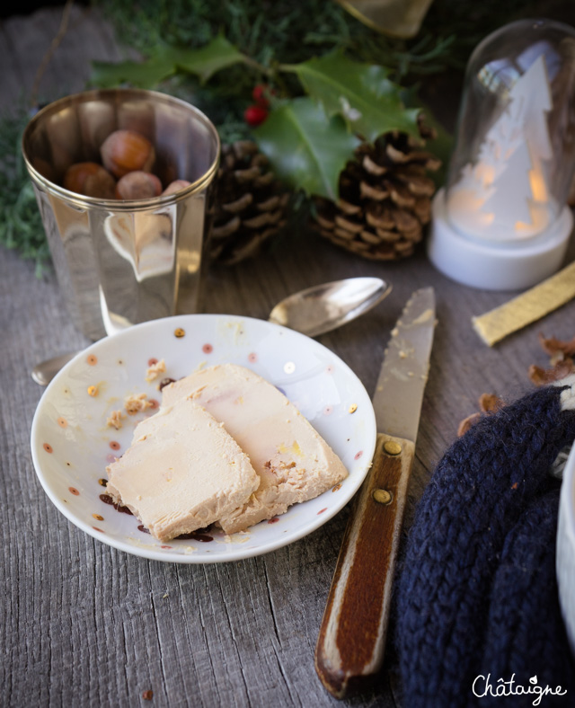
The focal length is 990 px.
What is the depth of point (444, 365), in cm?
39.4
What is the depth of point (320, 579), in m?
0.321
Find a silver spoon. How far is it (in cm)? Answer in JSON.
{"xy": [290, 313], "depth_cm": 40.2}
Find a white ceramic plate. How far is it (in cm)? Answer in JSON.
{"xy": [201, 344], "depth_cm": 36.8}
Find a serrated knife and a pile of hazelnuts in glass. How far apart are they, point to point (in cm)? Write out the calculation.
Serrated knife: at (376, 510), depth ~ 32.0 cm
Pile of hazelnuts in glass: at (120, 171), depth ~ 38.9 cm
Gap in the image plane ~ 15.5 cm
Depth gap = 38.9 - 32.0 = 6.9 cm
Straight-line distance = sqrt(gap in the image plane**2 + depth gap**2) = sqrt(15.5**2 + 6.9**2) = 17.0 cm
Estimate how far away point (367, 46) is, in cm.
48.5
